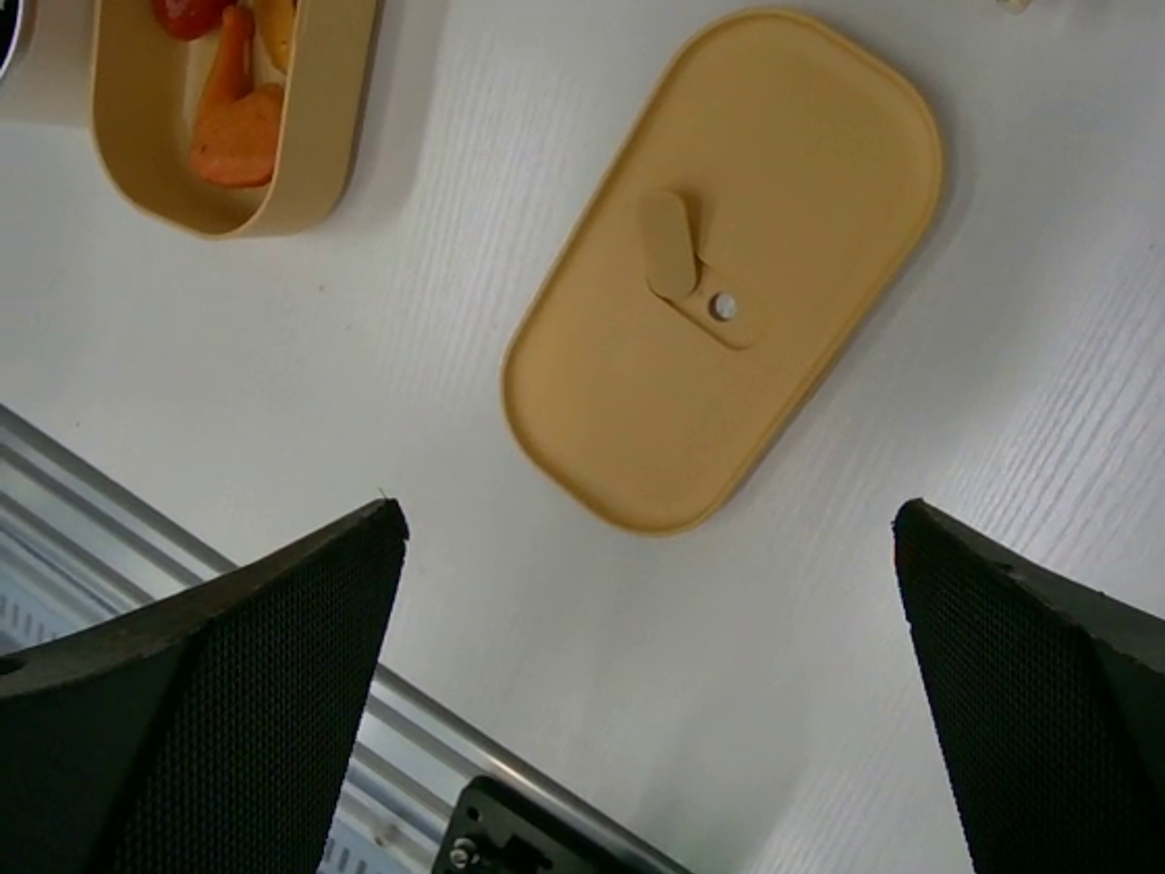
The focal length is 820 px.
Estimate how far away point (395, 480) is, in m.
0.359
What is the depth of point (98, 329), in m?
0.408
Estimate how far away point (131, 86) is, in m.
0.331
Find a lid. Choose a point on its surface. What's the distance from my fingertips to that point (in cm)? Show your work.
Where the fingertips would meet: pixel (643, 516), depth: about 14.9 cm
Lid: pixel (769, 192), depth: about 27.1 cm
Forward = object depth - fingertip depth = 27.1 - 14.9 = 12.2 cm
Right of the fingertips: about 3.9 cm
Down from the fingertips: about -9.1 cm
Distance = sqrt(forward^2 + right^2 + down^2) = sqrt(12.2^2 + 3.9^2 + (-9.1)^2) = 15.7 cm
